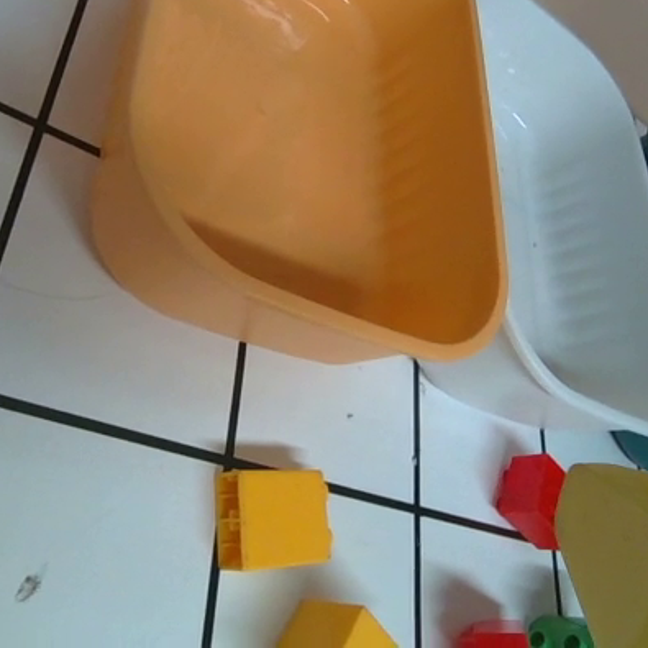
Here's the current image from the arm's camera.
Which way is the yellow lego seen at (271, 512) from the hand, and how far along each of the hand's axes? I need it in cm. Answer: right by 1.2 cm / down by 10.4 cm / forward by 9.0 cm
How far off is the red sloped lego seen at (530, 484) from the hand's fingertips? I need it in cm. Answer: 26.0 cm
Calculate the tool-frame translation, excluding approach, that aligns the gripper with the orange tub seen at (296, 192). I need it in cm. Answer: right by 2.8 cm / down by 3.3 cm
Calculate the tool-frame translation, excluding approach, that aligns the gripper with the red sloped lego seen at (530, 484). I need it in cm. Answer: right by 13.8 cm / down by 15.7 cm
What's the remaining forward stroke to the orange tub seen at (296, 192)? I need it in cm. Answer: 21.1 cm
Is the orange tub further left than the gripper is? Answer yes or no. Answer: no
